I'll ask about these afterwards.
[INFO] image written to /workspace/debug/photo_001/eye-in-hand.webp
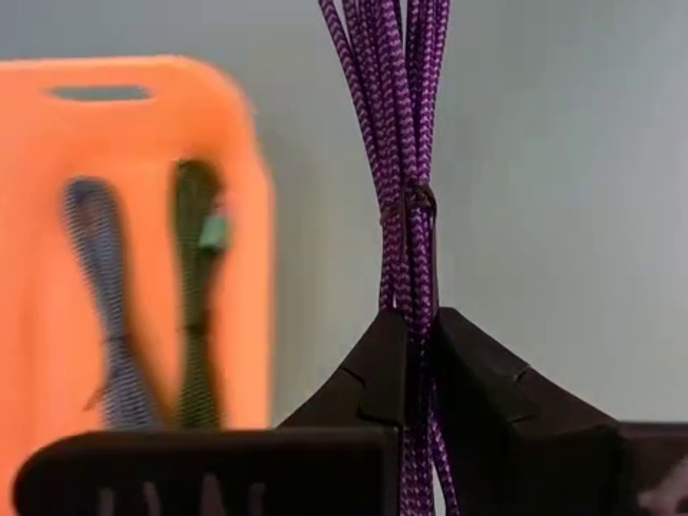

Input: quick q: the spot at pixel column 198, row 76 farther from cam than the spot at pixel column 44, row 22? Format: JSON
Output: {"result": false}
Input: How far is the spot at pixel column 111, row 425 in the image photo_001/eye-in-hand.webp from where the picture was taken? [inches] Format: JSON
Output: {"result_in": 9.6}
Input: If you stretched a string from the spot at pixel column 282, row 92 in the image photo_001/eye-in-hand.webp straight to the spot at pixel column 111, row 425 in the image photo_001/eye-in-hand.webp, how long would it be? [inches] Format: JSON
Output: {"result_in": 7.7}
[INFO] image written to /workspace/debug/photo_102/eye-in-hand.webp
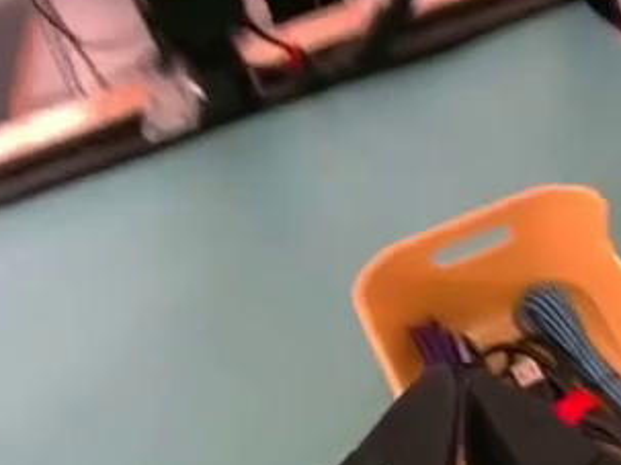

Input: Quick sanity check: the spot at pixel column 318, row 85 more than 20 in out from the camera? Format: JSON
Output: {"result": true}
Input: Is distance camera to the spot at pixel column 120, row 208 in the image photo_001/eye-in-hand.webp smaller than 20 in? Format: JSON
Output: {"result": true}
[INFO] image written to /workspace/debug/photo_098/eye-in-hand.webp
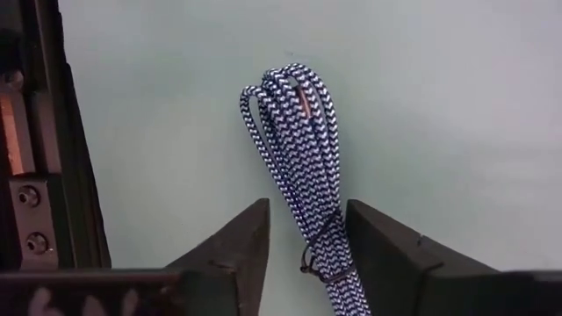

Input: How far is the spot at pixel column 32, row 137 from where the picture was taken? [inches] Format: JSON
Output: {"result_in": 4.6}
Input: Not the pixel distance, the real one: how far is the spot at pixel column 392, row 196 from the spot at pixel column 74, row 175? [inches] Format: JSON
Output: {"result_in": 5.4}
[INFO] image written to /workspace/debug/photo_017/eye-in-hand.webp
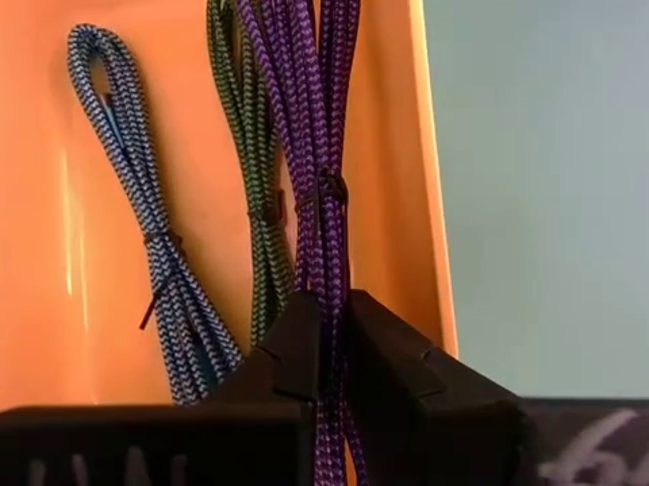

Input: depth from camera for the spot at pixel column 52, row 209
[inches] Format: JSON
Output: {"result_in": 6.5}
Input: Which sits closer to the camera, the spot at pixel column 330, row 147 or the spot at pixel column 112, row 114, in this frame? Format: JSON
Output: {"result": "spot at pixel column 330, row 147"}
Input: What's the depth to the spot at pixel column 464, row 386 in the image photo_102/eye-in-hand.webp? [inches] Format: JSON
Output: {"result_in": 3.7}
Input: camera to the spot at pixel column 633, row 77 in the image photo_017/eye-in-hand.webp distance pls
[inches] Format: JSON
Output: {"result_in": 6.8}
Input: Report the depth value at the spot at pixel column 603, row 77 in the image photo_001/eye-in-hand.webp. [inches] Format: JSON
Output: {"result_in": 9.4}
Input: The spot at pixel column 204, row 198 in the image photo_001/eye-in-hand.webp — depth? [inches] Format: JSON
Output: {"result_in": 9.5}
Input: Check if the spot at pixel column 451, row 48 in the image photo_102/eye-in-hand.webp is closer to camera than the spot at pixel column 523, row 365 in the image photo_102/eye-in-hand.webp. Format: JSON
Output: {"result": false}
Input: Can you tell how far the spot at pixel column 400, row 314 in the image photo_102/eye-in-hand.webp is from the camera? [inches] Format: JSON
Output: {"result_in": 15.7}
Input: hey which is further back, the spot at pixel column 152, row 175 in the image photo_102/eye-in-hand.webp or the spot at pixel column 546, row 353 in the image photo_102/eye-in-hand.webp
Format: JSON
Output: {"result": "spot at pixel column 152, row 175 in the image photo_102/eye-in-hand.webp"}
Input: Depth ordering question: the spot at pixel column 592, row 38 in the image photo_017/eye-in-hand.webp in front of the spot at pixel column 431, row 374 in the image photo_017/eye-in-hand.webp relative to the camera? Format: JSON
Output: {"result": false}
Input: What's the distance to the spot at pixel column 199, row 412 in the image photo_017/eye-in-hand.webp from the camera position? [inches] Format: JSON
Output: {"result_in": 1.4}
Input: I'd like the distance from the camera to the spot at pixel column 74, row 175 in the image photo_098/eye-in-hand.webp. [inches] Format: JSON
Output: {"result_in": 4.8}
